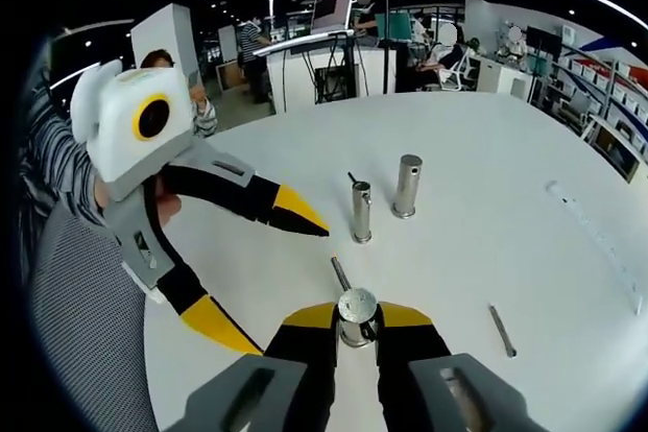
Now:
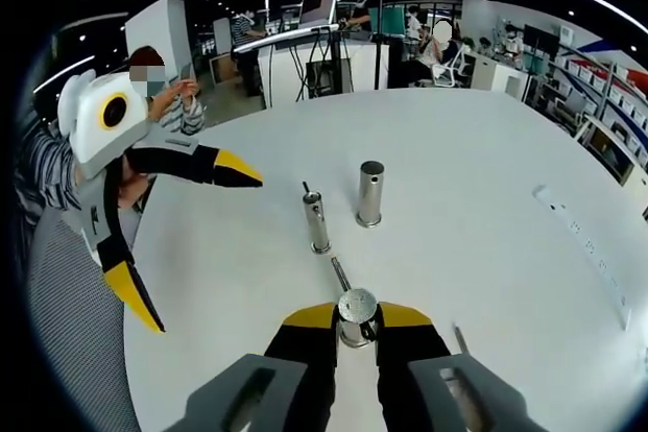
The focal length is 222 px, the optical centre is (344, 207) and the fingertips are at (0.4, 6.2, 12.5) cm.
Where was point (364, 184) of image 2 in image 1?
[403, 176]
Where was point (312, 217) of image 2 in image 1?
[359, 205]
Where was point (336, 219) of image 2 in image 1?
[375, 209]
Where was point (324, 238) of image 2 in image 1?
[366, 227]
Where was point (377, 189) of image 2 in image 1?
[414, 181]
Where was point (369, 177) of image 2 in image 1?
[410, 169]
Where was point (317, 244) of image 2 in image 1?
[358, 233]
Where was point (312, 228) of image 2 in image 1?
[357, 216]
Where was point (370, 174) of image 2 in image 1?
[411, 166]
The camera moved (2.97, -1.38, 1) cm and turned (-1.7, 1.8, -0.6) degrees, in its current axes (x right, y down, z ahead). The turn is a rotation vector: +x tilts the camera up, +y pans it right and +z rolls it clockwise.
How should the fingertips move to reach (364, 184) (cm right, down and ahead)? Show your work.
In image 1: (403, 176)
Lens distortion: small
Without the rotation = (403, 176) rotated by (1.7, -1.8, 0.6) degrees = (396, 170)
Parallax in x = 396 - 364 = 32 px
Pixels from centre = 396 - 344 = 52 px
Depth = (focal length · move right - pixels from centre · move ahead) / parallax = (222 · 2.97 - 52 · 1) / 32 = (659.34 - 52) / 32 = 607.34 / 32 = 19.0 cm
Right of the camera = (x - centre x) · depth / focal length = (364 - 344) · 19.0 / 222 = 1.7 cm
Down from the camera = (y - centre y) · depth / focal length = (184 - 207) · 19.0 / 222 = -2.0 cm
From the fingertips = (right, down, depth) - fingertips = (1.7, -2.0, 19.0) - (0.4, 6.2, 12.5) = (1.3, -8.2, 6.5) cm
If I closed now, would that point be between the fingertips? no
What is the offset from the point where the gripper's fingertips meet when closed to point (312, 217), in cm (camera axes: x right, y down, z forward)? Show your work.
In image 1: (359, 205)
Lens distortion: small
Without the rotation = (359, 205) rotated by (1.7, -1.8, 0.6) degrees = (352, 199)
Parallax in x = 352 - 312 = 40 px
Pixels from centre = 352 - 344 = 8 px
Depth = (focal length · move right - pixels from centre · move ahead) / parallax = (222 · 2.97 - 8 · 1) / 40 = (659.34 - 8) / 40 = 651.34 / 40 = 16.3 cm
Right of the camera = (x - centre x) · depth / focal length = (312 - 344) · 16.3 / 222 = -2.3 cm
Down from the camera = (y - centre y) · depth / focal length = (217 - 207) · 16.3 / 222 = 0.7 cm
From the fingertips = (right, down, depth) - fingertips = (-2.3, 0.7, 16.3) - (0.4, 6.2, 12.5) = (-2.7, -5.5, 3.8) cm
If I closed now, would that point be between the fingertips? no
